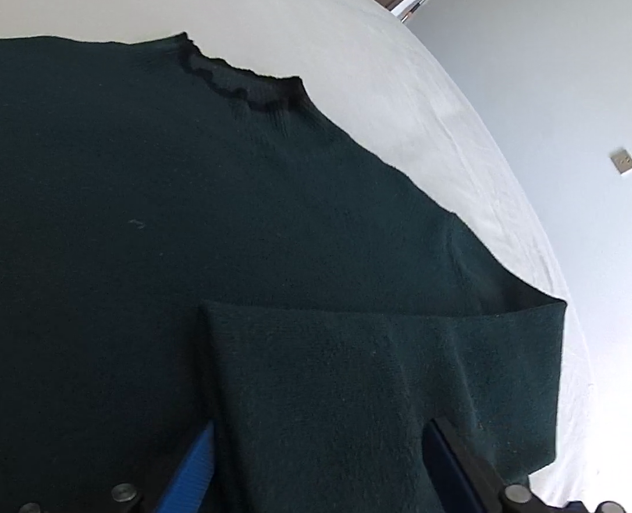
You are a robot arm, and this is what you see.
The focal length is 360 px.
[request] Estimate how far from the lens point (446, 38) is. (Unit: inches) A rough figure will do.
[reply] 72in
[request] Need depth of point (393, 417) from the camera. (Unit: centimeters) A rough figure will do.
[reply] 15cm
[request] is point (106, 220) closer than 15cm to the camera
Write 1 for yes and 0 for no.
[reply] 1
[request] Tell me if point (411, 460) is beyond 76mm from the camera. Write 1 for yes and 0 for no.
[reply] 1
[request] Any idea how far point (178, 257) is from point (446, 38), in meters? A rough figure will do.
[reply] 2.36m
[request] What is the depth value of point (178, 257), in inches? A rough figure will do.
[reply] 5in
